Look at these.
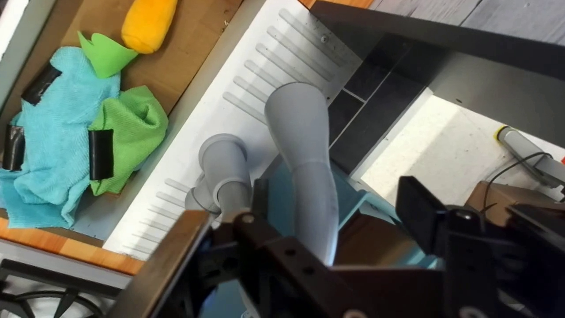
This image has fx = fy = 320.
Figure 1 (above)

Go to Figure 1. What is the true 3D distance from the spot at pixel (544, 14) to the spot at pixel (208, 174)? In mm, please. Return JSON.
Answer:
{"result_mm": 269}
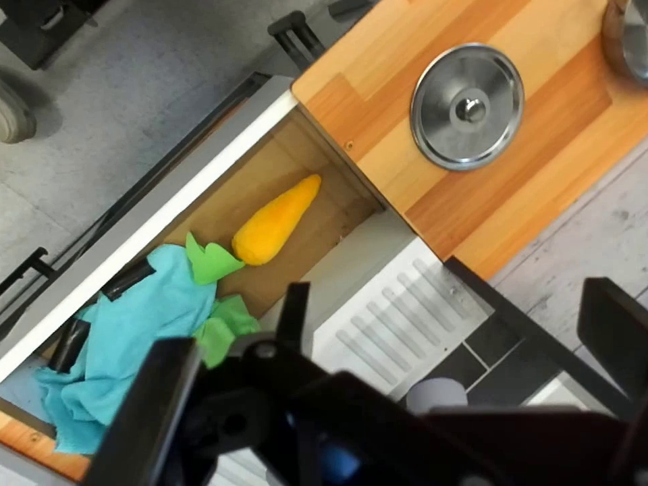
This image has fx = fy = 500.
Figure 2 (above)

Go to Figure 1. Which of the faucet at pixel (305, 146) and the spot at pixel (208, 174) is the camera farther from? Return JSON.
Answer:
{"result": "spot at pixel (208, 174)"}
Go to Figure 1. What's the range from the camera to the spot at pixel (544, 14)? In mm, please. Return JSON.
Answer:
{"result_mm": 178}
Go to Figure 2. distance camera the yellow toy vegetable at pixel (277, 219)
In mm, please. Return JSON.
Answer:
{"result_mm": 454}
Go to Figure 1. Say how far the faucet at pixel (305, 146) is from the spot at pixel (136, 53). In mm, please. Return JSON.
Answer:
{"result_mm": 257}
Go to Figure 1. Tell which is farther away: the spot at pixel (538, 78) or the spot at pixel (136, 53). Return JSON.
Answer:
{"result": "spot at pixel (136, 53)"}
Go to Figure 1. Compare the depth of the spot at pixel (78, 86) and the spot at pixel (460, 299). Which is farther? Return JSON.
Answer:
{"result": "spot at pixel (78, 86)"}
